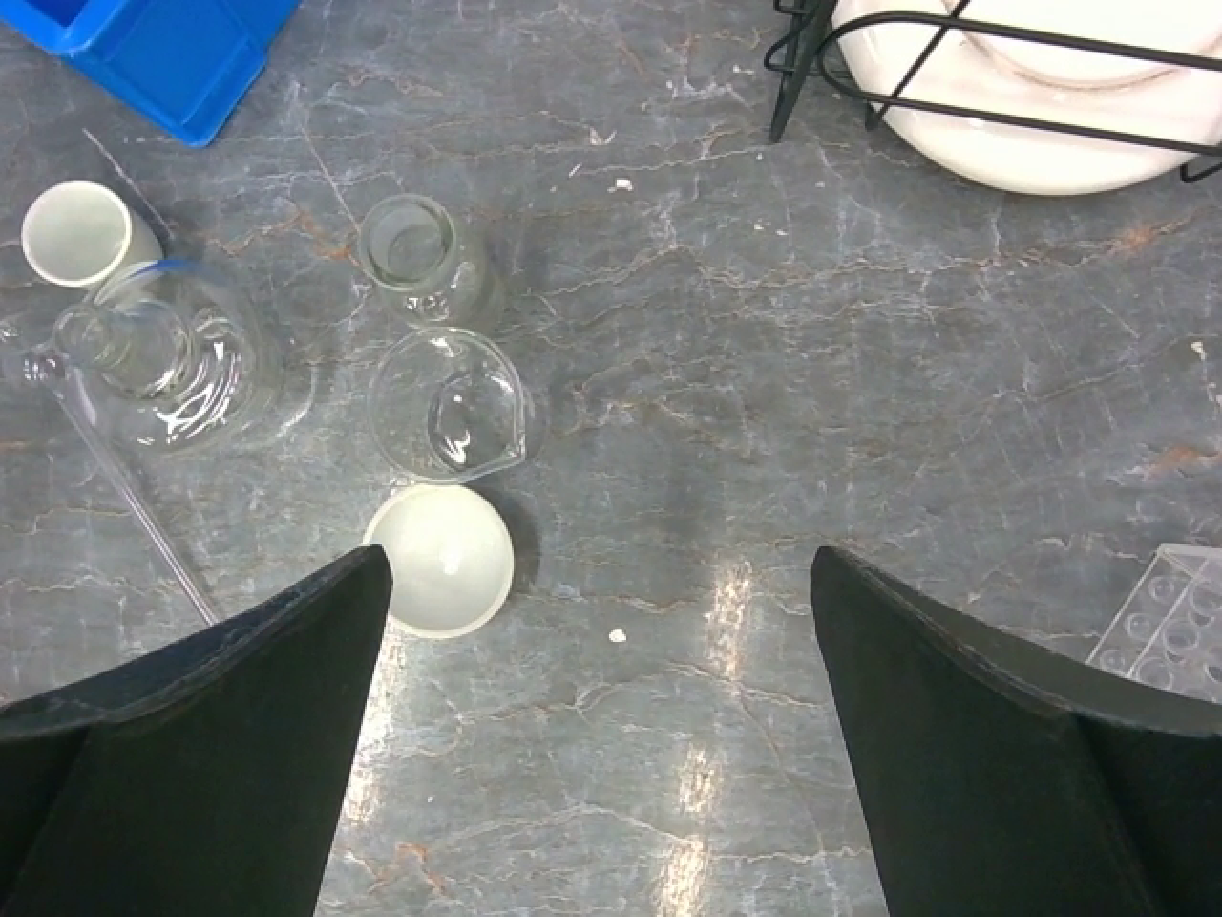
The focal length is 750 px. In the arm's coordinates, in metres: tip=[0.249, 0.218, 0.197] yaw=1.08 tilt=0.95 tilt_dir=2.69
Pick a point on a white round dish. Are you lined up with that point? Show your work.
White round dish: at (443, 535)
Going straight down, the gripper lands at: (623, 541)
Error right in the picture: about -0.075 m
Error up in the picture: about 0.003 m
Picture right, in the arm's axes = (cos(yaw), sin(yaw)) = (cos(1.08), sin(1.08)) = (0.471, 0.882)
Picture up, in the arm's axes = (-sin(yaw), cos(yaw)) = (-0.882, 0.471)
Move = error right * picture right + error up * picture up = -0.075 * (0.471, 0.882) + 0.003 * (-0.882, 0.471) = (-0.038, -0.065) m
New position = tip + move = (0.249, 0.218) + (-0.038, -0.065) = (0.211, 0.153) m
Length of the move = sqrt((-0.038)^2 + (-0.065)^2) = 0.075 m
Lined up (within 0.02 m)? 0.075 >= 0.02, so no
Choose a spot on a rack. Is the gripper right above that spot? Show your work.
Rack: at (804, 48)
Going straight down, the gripper lands at: (623, 541)
Error right in the picture: about 0.083 m
Error up in the picture: about 0.214 m
Picture right, in the arm's axes = (cos(yaw), sin(yaw)) = (cos(1.08), sin(1.08)) = (0.471, 0.882)
Picture up, in the arm's axes = (-sin(yaw), cos(yaw)) = (-0.882, 0.471)
Move = error right * picture right + error up * picture up = 0.083 * (0.471, 0.882) + 0.214 * (-0.882, 0.471) = (-0.150, 0.174) m
New position = tip + move = (0.249, 0.218) + (-0.150, 0.174) = (0.099, 0.392) m
Length of the move = sqrt((-0.150)^2 + 0.174^2) = 0.230 m
Lined up (within 0.02 m)? 0.230 >= 0.02, so no
